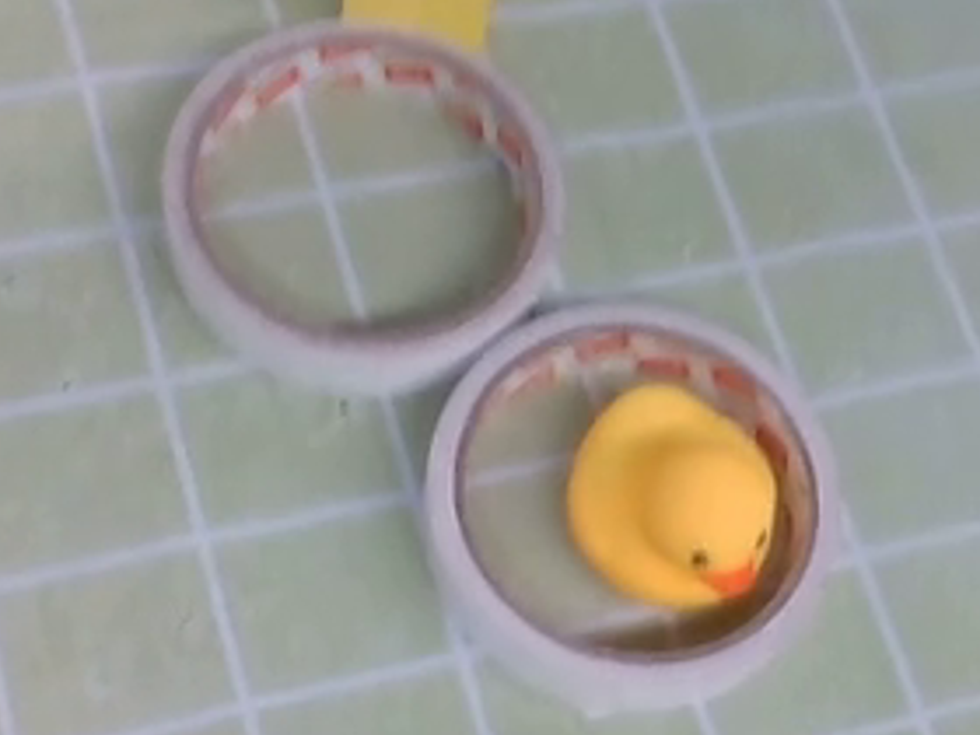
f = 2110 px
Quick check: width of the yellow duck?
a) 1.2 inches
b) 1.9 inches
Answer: b) 1.9 inches
